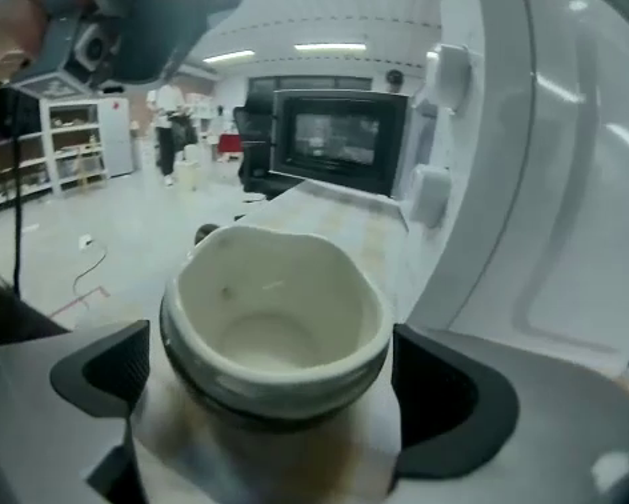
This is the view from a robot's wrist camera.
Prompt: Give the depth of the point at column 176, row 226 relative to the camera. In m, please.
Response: roughly 1.571 m

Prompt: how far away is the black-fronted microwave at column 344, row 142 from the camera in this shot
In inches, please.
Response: roughly 18.2 in

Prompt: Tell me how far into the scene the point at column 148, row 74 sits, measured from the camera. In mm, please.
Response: roughly 85 mm

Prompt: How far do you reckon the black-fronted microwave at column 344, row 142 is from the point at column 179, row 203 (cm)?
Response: roughly 230.6 cm

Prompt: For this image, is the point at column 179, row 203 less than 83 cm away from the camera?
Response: no

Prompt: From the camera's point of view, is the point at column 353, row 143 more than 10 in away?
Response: yes

